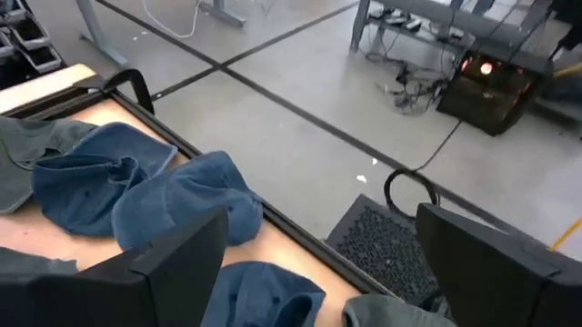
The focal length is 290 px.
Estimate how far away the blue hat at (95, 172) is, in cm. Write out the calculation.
Real span ≈ 20.6 cm
Endpoints: (55, 224), (130, 127)
Apparent span = √((130 - 55)² + (224 - 127)²) = 123 px
Distance = focal length · real span / apparent span = 290 · 20.6 / 123 = 48.6 cm
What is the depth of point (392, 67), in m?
2.620
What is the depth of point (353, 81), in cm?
242.4
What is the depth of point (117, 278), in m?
0.057
